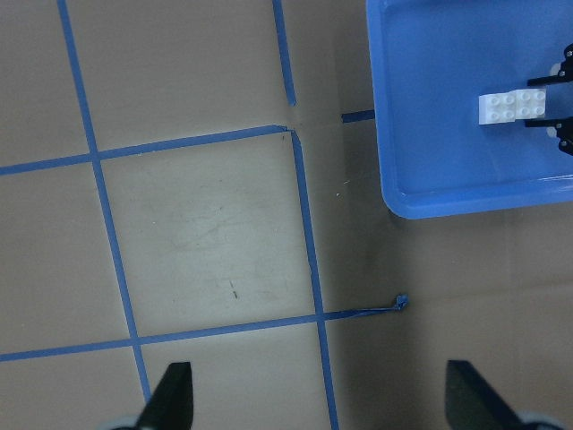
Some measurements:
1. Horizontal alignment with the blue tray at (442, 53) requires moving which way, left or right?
right
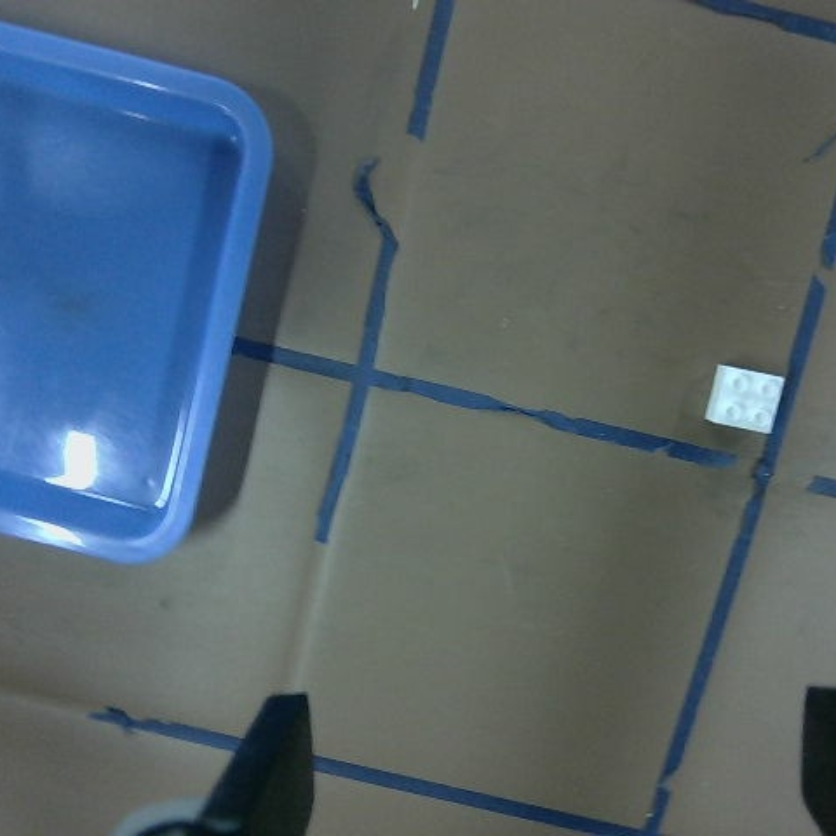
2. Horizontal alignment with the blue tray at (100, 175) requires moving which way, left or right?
left
